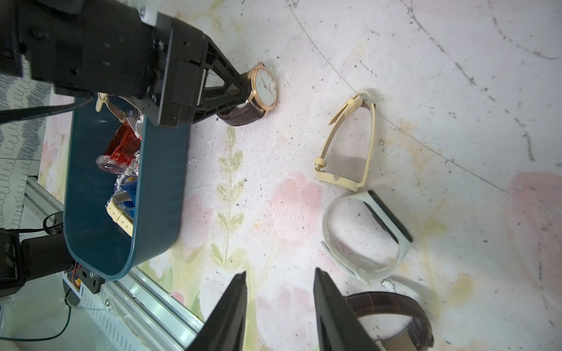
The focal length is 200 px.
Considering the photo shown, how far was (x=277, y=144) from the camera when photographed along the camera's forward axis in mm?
211

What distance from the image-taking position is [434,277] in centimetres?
15.1

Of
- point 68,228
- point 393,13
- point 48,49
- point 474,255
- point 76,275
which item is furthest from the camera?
point 76,275

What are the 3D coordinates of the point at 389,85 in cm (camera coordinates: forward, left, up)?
(16.8, -9.5, 6.8)

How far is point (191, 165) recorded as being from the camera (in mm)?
261

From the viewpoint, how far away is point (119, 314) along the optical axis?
0.31 metres

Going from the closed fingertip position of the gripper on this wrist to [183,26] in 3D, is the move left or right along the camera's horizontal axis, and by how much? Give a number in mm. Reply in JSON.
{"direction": "left", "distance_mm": 58}

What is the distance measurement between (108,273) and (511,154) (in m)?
0.38

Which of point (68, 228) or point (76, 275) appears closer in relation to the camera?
point (68, 228)

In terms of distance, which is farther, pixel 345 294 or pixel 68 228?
pixel 68 228

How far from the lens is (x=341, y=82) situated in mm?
185

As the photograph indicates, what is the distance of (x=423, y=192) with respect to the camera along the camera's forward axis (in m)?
0.16

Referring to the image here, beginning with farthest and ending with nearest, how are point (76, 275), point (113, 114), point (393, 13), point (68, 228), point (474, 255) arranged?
1. point (76, 275)
2. point (113, 114)
3. point (68, 228)
4. point (393, 13)
5. point (474, 255)

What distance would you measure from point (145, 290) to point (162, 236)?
0.12 m

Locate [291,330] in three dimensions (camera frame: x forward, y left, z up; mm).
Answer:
(198, -13, -149)

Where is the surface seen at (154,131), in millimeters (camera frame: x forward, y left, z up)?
(210, 131, 40)

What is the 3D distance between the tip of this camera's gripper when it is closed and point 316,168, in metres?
0.10

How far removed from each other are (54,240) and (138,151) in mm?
256

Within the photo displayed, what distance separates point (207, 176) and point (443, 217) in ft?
0.78

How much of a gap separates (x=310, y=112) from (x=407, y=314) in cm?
16.9

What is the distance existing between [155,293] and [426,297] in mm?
327

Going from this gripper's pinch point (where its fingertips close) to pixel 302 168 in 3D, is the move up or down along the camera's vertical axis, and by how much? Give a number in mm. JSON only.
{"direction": "up", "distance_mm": 54}

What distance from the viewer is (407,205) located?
160 mm

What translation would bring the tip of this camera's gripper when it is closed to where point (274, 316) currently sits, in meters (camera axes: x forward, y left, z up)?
(0.111, 0.004, -0.090)

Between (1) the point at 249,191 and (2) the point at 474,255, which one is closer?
(2) the point at 474,255

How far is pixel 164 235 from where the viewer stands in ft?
0.78

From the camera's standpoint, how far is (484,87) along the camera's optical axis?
143 mm
